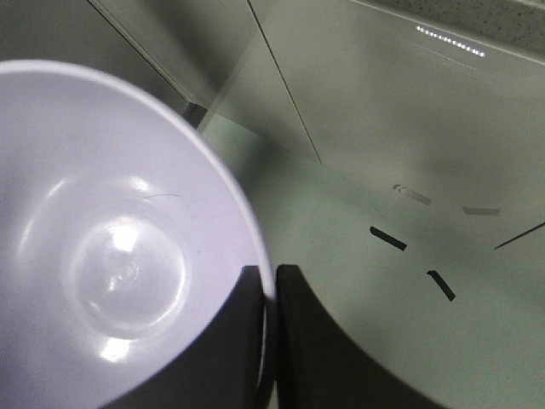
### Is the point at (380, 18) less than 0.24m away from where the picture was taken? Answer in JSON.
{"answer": false}

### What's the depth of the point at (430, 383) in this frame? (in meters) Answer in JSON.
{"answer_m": 1.051}

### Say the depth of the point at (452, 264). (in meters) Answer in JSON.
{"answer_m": 1.084}

